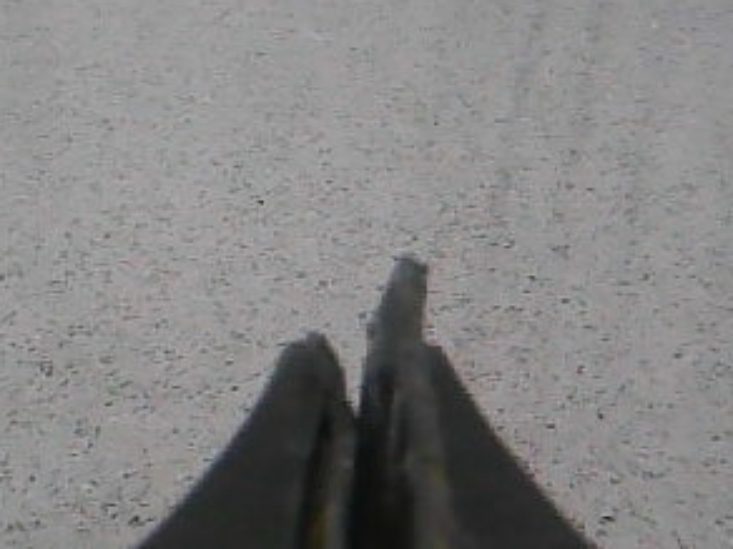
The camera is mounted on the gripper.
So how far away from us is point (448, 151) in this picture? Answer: It's about 55.3 cm away.
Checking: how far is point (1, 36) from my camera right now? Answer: Roughly 66.9 cm.
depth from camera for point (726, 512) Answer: 36.9 cm, roughly.
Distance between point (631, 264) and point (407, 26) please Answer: Somewhere around 25.2 cm.
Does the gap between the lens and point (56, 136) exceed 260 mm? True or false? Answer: true
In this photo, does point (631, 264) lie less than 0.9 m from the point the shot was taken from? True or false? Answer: true
